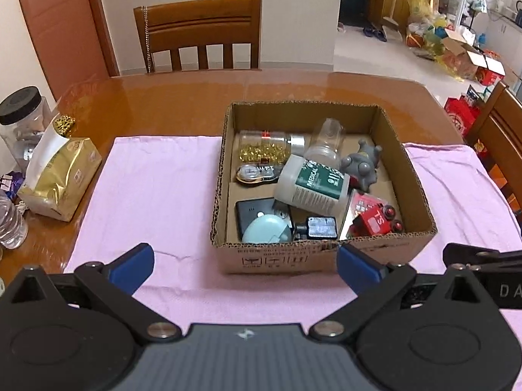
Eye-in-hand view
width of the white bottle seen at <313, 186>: 9 centimeters
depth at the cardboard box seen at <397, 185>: 36 centimeters
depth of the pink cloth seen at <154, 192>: 41 centimeters
